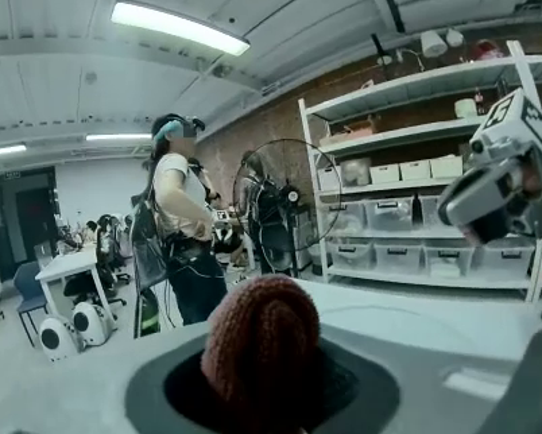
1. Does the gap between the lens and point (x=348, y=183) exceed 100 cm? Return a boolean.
True
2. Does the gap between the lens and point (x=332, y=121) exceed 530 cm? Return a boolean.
False
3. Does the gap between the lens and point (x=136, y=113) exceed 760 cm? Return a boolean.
False
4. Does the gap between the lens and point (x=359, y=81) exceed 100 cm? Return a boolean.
True
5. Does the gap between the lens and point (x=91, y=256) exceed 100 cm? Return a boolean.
True
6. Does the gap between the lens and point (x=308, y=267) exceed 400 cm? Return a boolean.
False
